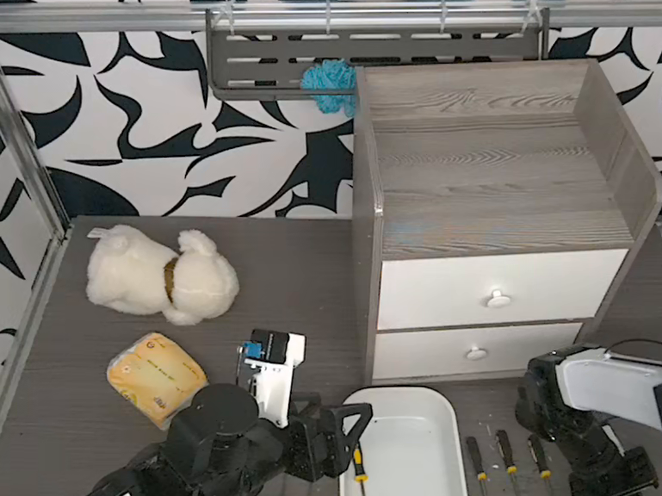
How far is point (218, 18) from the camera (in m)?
0.931
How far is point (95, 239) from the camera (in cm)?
102.4
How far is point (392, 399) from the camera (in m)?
0.919
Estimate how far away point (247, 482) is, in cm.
58.9
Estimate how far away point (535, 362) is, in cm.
75.6
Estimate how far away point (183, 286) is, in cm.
103.1
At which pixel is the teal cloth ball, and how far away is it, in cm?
(333, 84), 92.1 cm
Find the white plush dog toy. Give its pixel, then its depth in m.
(129, 272), 0.999 m
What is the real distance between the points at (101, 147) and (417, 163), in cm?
59.4
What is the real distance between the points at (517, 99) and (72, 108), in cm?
71.0
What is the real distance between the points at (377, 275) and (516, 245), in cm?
16.5
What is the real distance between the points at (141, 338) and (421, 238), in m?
0.490
